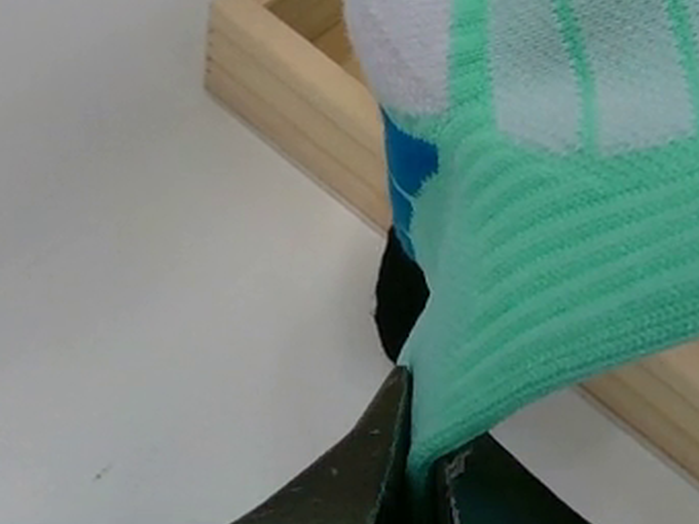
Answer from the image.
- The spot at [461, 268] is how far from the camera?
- 11.1 cm.
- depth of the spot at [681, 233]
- 8.7 cm.
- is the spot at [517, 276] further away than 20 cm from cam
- No.
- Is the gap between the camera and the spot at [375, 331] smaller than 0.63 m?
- Yes.
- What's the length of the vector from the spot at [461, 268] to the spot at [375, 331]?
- 20.9 cm.
